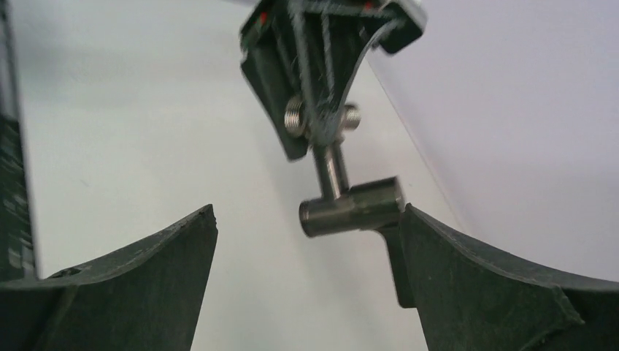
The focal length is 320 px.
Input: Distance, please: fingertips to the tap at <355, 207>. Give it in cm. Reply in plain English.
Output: Close to 4.8 centimetres.
